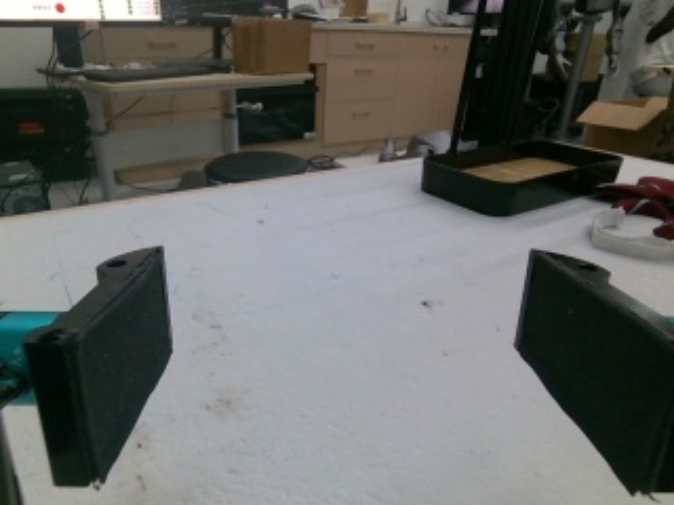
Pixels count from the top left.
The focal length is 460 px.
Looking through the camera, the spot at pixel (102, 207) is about 14.7 inches away.
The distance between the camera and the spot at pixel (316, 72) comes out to 105.3 inches.
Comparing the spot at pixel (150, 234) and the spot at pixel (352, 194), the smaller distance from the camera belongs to the spot at pixel (150, 234).
